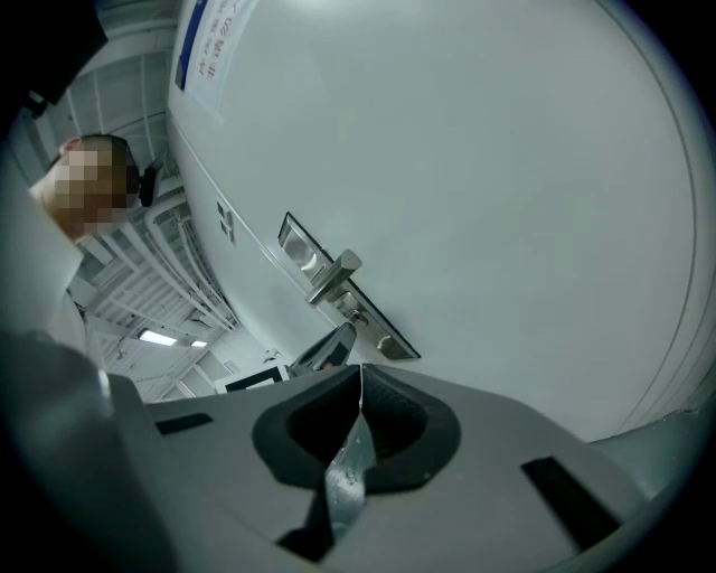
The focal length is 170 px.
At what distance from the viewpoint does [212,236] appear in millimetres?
819

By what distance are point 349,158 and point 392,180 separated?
0.05 m

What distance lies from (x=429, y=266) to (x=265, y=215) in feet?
1.06

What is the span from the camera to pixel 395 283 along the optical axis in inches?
8.93

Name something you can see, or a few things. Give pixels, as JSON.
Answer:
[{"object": "printed notice", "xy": [214, 46]}, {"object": "lock plate", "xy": [340, 291]}]

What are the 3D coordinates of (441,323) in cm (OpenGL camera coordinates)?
(11.6, -5.7, -22.1)

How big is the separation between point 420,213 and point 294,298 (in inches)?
18.28

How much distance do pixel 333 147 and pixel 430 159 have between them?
0.347 ft

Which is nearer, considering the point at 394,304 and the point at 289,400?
the point at 289,400

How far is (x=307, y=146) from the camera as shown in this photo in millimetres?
170

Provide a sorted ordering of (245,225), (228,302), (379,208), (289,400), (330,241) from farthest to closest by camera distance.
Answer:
(228,302) → (245,225) → (330,241) → (379,208) → (289,400)

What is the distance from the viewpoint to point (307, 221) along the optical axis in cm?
24.7

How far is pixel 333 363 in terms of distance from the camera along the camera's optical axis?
0.677 ft

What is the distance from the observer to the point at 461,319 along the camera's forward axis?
0.649 feet

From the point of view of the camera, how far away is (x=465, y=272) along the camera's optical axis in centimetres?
16.3

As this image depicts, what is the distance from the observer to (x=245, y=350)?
11.007 feet

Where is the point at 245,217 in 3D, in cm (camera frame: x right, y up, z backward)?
(-29.9, 17.4, -38.1)

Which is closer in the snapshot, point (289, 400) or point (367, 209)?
point (289, 400)
